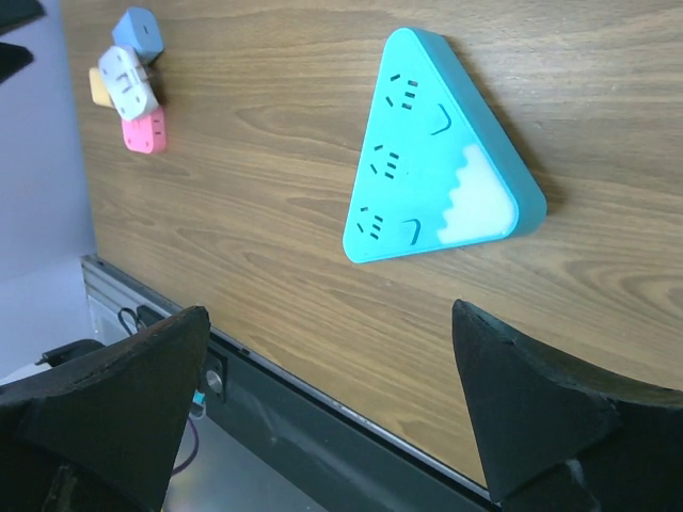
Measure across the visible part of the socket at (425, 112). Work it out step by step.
Real span ~ 12.2 cm
Edges: (412, 29), (448, 247)
Apparent span = sqrt((448 - 412)**2 + (247 - 29)**2) = 221 px
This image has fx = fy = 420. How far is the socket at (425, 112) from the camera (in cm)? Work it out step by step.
Depth = focal length * real span / apparent span = 420 * 12.2 / 221 = 23.2 cm
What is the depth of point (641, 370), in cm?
23.2
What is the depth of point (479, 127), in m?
0.22
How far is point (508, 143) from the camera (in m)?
0.23
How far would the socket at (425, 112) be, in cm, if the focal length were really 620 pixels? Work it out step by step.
Depth = focal length * real span / apparent span = 620 * 12.2 / 221 = 34.2 cm
